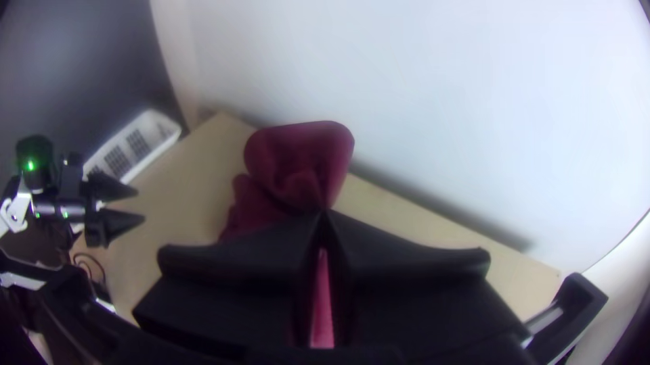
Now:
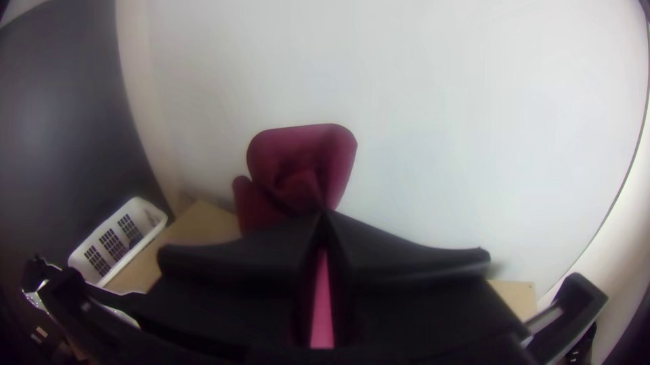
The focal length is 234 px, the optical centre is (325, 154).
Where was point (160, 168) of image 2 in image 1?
[180, 81]
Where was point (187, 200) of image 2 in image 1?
[206, 114]
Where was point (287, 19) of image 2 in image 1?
out of view
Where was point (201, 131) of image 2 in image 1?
[233, 33]
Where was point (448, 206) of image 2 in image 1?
[508, 160]
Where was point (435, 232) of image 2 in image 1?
[485, 187]
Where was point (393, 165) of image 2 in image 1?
[464, 96]
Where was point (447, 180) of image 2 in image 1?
[515, 130]
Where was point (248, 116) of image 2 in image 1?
[296, 14]
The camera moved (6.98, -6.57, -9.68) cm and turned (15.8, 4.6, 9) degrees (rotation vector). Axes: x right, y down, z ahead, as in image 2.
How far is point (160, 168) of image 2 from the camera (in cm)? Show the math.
Same point in image 1: (180, 81)
Lens distortion: too large to triangulate
Depth by eye: about 122.0 cm
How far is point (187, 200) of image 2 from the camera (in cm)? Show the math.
Same point in image 1: (206, 114)
Lens distortion: too large to triangulate
Depth by eye: about 117.4 cm
